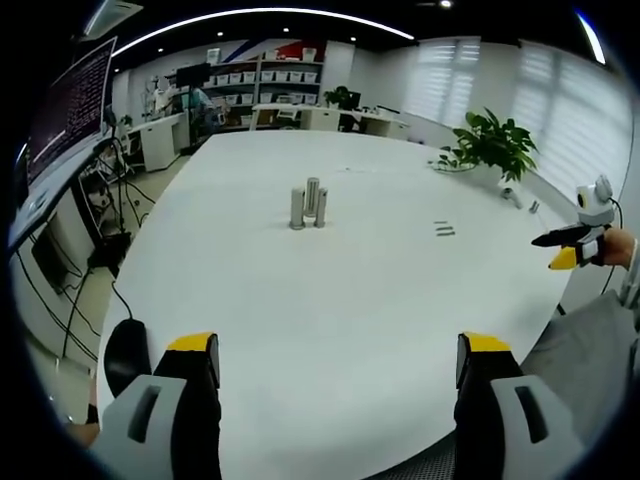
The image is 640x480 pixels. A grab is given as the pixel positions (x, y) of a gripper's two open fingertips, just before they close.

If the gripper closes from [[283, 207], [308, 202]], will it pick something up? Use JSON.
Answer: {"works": true}

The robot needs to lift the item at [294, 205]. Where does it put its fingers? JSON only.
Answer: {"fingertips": [[283, 207], [310, 208]]}

